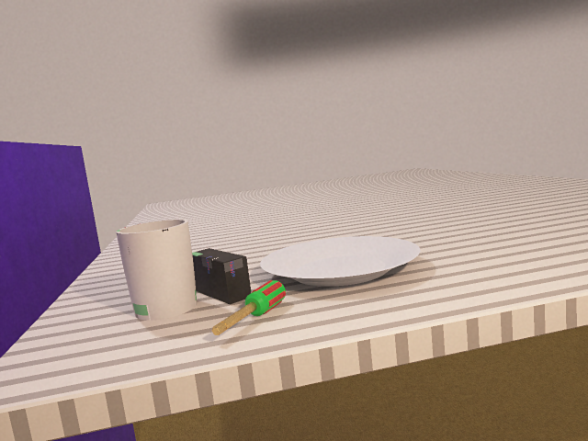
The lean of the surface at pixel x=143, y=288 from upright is 3°.
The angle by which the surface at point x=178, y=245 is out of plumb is 1°.
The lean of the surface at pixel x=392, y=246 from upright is 66°.
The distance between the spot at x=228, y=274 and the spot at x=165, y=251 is 6 cm.
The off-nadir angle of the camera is 81°.
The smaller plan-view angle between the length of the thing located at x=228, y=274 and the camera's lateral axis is 51°.
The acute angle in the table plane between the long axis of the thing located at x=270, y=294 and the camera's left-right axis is 62°.
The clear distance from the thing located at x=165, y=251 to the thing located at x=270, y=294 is 7 cm.
